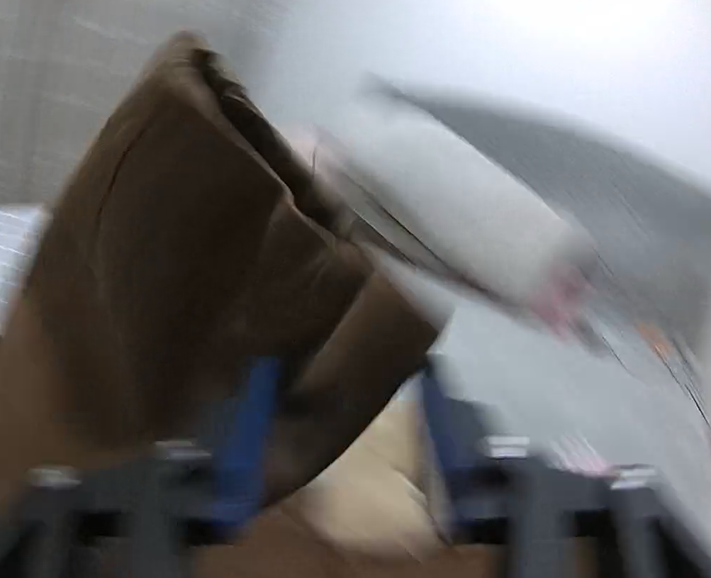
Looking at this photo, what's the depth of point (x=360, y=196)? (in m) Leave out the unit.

1.427

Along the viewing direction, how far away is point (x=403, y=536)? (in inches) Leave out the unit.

15.5

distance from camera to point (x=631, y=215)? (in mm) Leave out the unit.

1455

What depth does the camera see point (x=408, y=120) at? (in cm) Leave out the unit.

141.5

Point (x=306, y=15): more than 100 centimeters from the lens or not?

Yes

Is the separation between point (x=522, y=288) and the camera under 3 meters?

Yes

